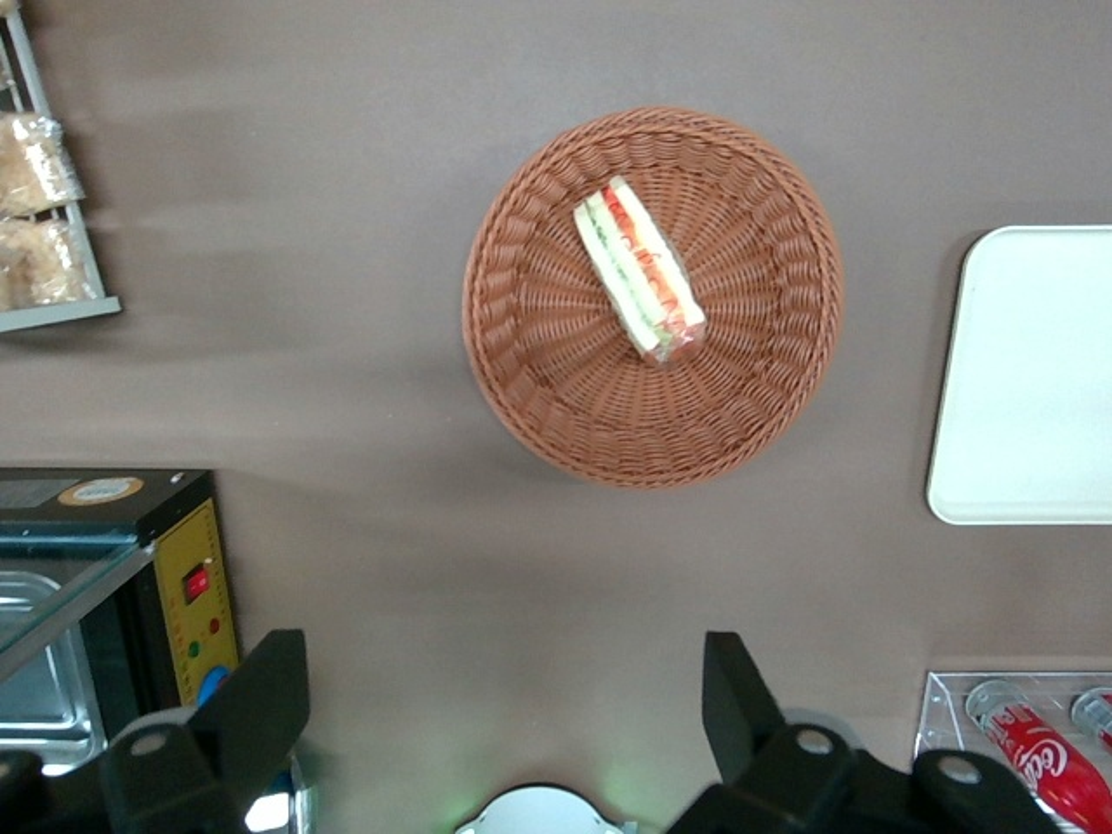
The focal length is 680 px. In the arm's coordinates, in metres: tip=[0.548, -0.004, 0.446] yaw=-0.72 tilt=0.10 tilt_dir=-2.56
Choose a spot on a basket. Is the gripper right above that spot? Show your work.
Basket: pixel (523, 348)
Going straight down, the gripper lands at: (556, 358)
Gap right in the picture ~ -0.028 m
Gap up in the picture ~ 0.009 m
Picture right, in the arm's axes = (cos(yaw), sin(yaw)) = (cos(-0.72), sin(-0.72)) = (0.752, -0.659)
Picture up, in the arm's axes = (-sin(yaw), cos(yaw)) = (0.659, 0.752)
Move = gap right * picture right + gap up * picture up = -0.028 * (0.752, -0.659) + 0.009 * (0.659, 0.752) = (-0.015, 0.025) m
Target = tip + move = (0.548, -0.004) + (-0.015, 0.025) = (0.533, 0.021) m
Length of the move = sqrt((-0.015)**2 + 0.025**2) = 0.029 m
Lined up (within 0.02 m)? 0.029 >= 0.02, so no
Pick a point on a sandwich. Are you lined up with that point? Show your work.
Sandwich: pixel (638, 268)
Going straight down, the gripper lands at: (556, 358)
Gap right in the picture ~ 0.061 m
Gap up in the picture ~ 0.077 m
Picture right, in the arm's axes = (cos(yaw), sin(yaw)) = (cos(-0.72), sin(-0.72)) = (0.752, -0.659)
Picture up, in the arm's axes = (-sin(yaw), cos(yaw)) = (0.659, 0.752)
Move = gap right * picture right + gap up * picture up = 0.061 * (0.752, -0.659) + 0.077 * (0.659, 0.752) = (0.097, 0.018) m
Target = tip + move = (0.548, -0.004) + (0.097, 0.018) = (0.645, 0.014) m
Length of the move = sqrt(0.097**2 + 0.018**2) = 0.099 m
Lined up (within 0.02 m)? 0.099 >= 0.02, so no
